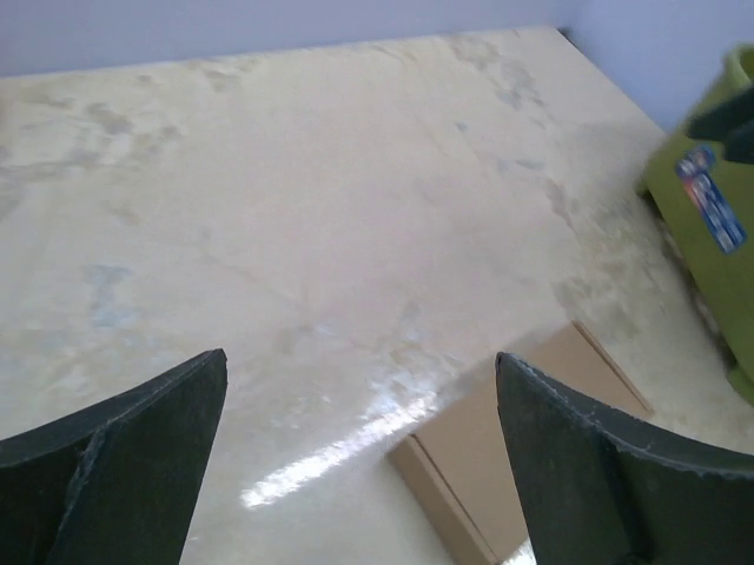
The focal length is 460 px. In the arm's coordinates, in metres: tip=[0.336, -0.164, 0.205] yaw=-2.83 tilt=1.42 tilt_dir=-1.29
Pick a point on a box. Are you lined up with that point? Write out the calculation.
Box: at (454, 465)
Spot straight below the gripper: (305, 478)
Gap right in the picture ≈ 0.090 m
Gap up in the picture ≈ 0.002 m
Picture right, in the arm's axes = (cos(yaw), sin(yaw)) = (cos(-2.83), sin(-2.83)) = (-0.952, -0.307)
Picture up, in the arm's axes = (-sin(yaw), cos(yaw)) = (0.307, -0.952)
Move = gap right × picture right + gap up × picture up = 0.090 × (-0.952, -0.307) + 0.002 × (0.307, -0.952) = (-0.085, -0.030) m
Target = tip + move = (0.336, -0.164) + (-0.085, -0.030) = (0.251, -0.194) m
Length of the move = √((-0.085)² + (-0.030)²) = 0.090 m
Lined up (within 0.02 m)? 0.090 ≥ 0.02, so no
